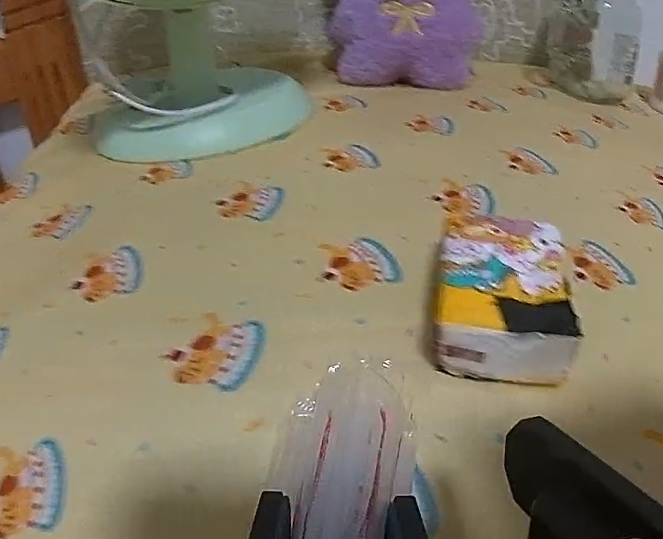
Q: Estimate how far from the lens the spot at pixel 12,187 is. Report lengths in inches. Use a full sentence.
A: Measured from the camera, the spot at pixel 12,187 is 13.1 in away.
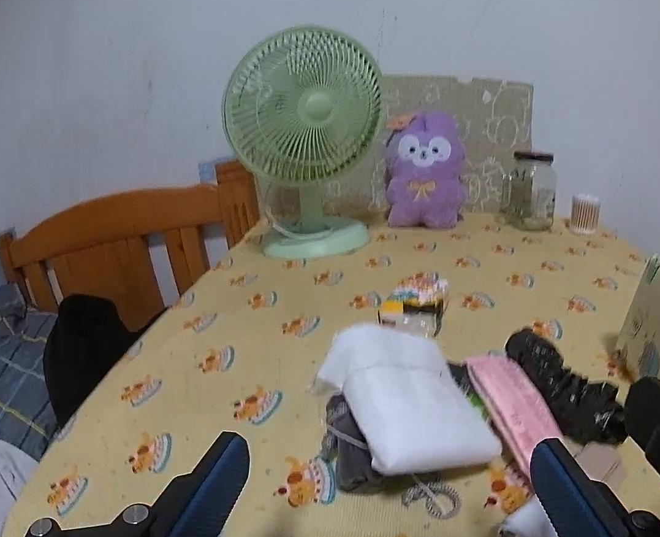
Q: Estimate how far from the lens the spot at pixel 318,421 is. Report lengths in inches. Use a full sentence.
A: Measured from the camera, the spot at pixel 318,421 is 9.3 in away.
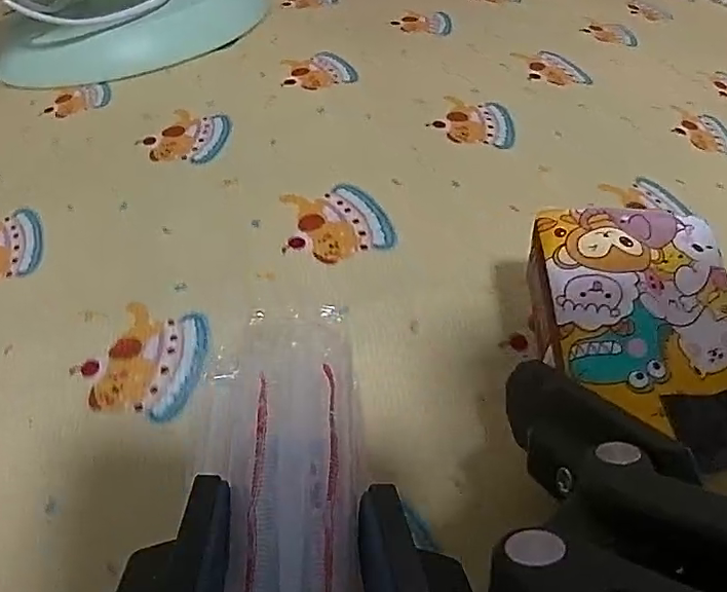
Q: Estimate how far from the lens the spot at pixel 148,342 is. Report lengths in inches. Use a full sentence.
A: Measured from the camera, the spot at pixel 148,342 is 6.6 in away.
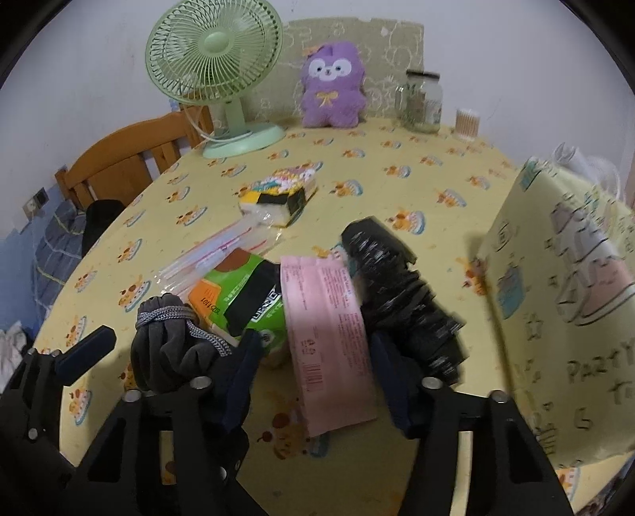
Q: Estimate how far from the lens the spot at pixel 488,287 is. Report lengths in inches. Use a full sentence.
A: Measured from the camera, the spot at pixel 488,287 is 5.7 in away.
